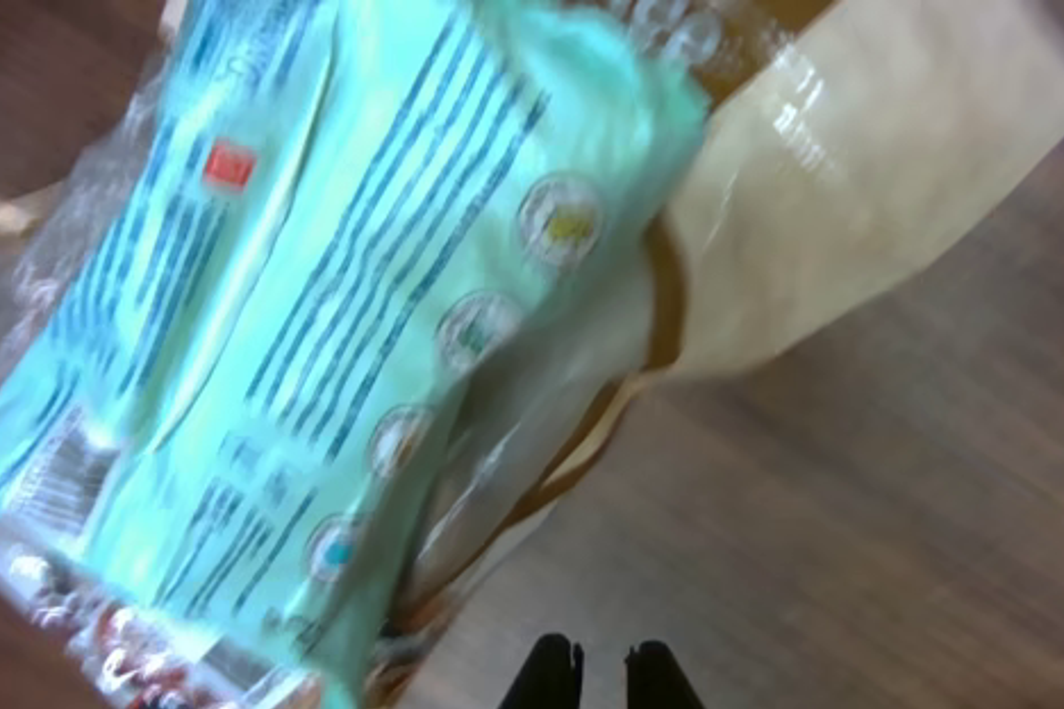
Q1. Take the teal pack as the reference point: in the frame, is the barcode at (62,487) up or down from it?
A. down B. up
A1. A

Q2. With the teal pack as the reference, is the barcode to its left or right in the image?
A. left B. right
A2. A

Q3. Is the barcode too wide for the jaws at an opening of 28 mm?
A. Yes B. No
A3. B

